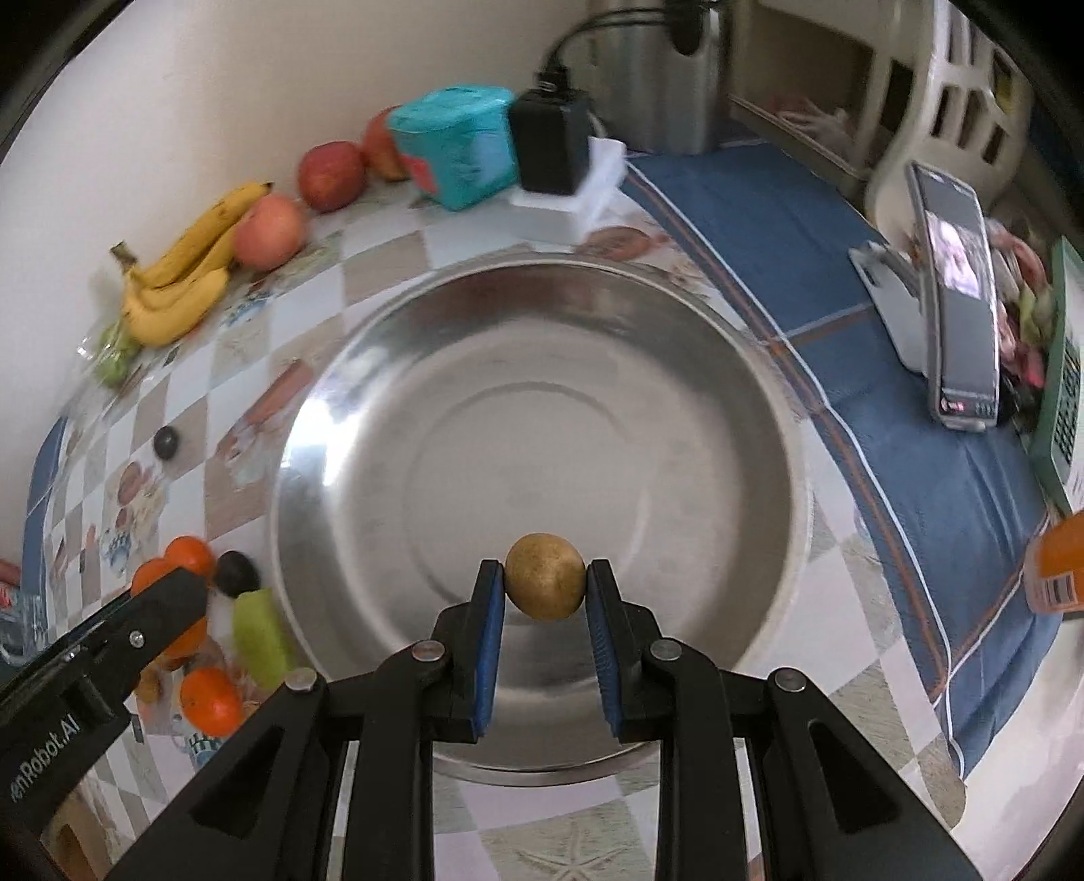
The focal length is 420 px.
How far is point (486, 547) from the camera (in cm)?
17.7
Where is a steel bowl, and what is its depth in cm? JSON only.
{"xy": [577, 399], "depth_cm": 19.7}
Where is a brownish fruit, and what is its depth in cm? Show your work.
Pixel: (543, 567)
Edges: (545, 533), (545, 620)
Span in pixels = 620 − 533 = 87 px
Actual span ≈ 2.6 cm
Depth = focal length × actual span ÷ span in pixels = 420 × 2.6 ÷ 87 = 12.6 cm
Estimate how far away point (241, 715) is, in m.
0.149
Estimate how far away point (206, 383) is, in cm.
24.7
